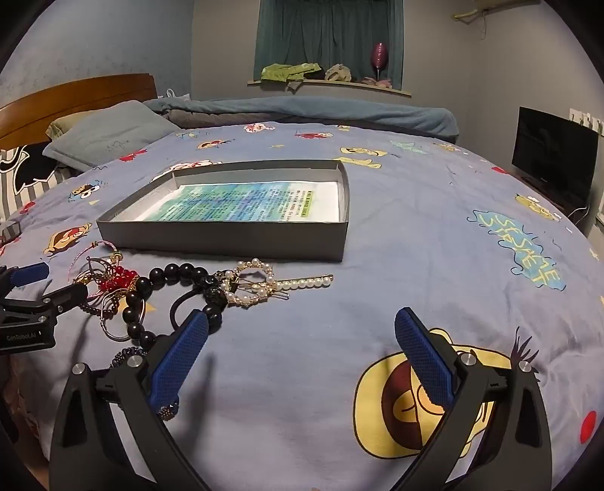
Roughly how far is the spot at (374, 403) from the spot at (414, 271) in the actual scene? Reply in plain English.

About 111 millimeters apart.

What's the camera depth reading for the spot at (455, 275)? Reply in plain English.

166 millimeters, roughly.

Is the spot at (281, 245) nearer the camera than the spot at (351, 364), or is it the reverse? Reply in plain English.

The spot at (351, 364) is in front.

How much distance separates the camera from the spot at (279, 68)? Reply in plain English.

The spot at (279, 68) sits about 1808 millimeters away.

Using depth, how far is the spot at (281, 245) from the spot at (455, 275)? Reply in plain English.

Around 151 millimeters, point to point.

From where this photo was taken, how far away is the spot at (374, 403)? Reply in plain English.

Close to 103 millimeters.

